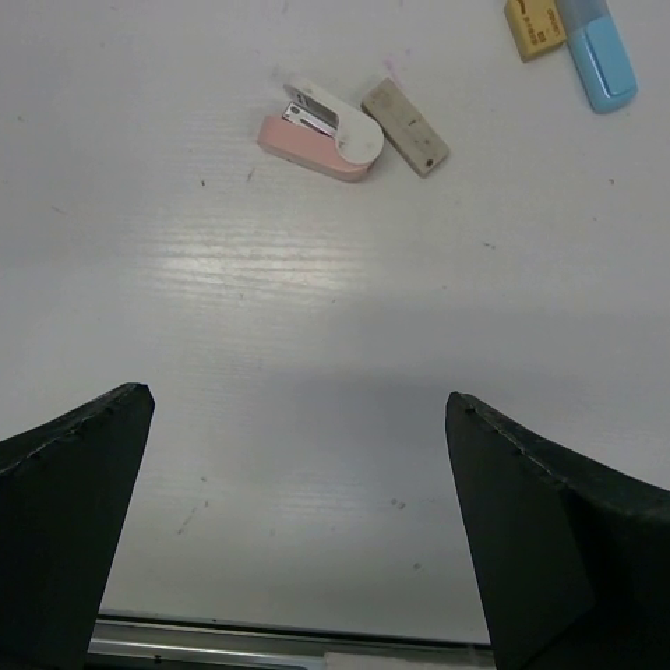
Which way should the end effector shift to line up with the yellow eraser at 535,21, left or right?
right
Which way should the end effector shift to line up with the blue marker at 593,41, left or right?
right
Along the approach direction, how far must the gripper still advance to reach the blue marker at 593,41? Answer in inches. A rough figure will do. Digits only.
9
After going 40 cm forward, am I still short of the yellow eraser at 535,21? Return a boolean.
false
